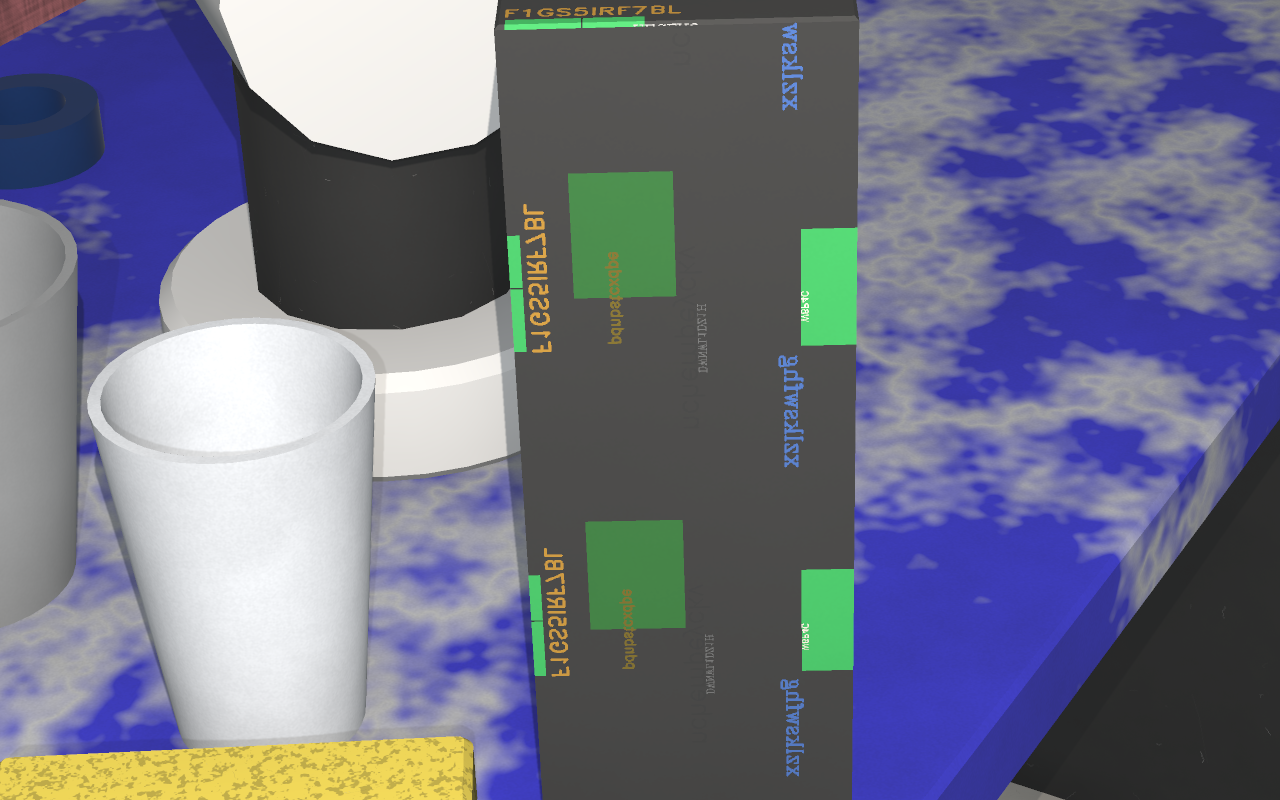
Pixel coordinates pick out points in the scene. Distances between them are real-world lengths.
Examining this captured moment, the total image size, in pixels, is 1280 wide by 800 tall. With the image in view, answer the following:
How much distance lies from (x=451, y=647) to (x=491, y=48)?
158mm

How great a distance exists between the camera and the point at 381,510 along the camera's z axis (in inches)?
30.30

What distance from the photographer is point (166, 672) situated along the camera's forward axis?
668 mm

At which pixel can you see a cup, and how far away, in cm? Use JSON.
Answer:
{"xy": [247, 525], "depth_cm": 62.6}

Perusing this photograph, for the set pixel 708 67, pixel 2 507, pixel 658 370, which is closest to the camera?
pixel 708 67

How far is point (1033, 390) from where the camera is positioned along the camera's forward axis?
2.671 ft

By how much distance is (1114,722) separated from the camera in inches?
67.86

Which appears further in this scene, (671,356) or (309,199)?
(309,199)

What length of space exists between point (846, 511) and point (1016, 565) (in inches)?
6.07

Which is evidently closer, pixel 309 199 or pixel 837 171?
pixel 837 171

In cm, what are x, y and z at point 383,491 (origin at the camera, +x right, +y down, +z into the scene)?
(-7.2, 2.6, 77.8)

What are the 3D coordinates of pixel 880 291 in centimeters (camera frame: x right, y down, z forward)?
(7.5, -3.4, 86.9)

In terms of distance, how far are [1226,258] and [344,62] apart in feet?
1.02

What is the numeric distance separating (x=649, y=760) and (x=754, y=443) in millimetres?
87

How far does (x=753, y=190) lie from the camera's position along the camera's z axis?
556 millimetres

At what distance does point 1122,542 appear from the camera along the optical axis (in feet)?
2.44

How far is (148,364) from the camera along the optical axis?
2.171ft

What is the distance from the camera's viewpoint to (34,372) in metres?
0.69
